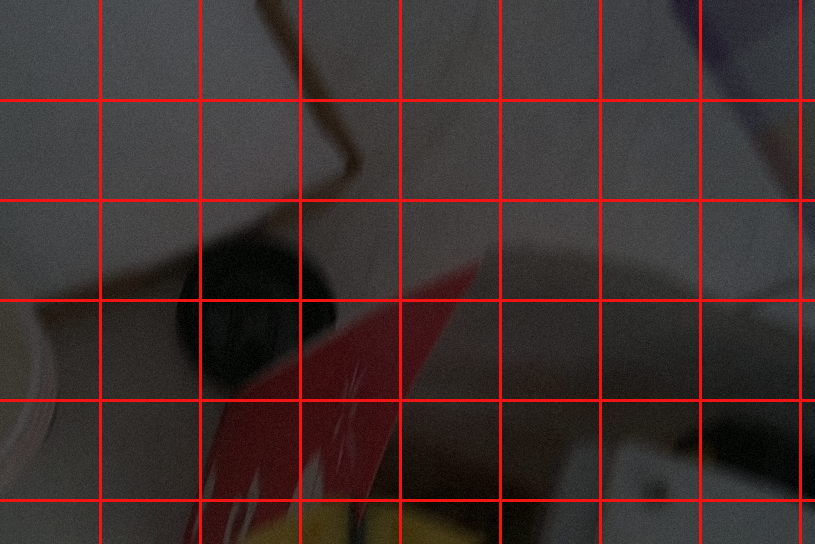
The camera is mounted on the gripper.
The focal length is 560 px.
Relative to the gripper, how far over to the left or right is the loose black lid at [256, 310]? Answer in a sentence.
The lateral move that lines the hand up with the loose black lid at [256, 310] is 57 mm left.
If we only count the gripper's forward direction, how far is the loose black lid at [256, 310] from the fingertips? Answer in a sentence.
In the gripper's forward direction, the gap from the tips to the loose black lid at [256, 310] measures 228 mm.
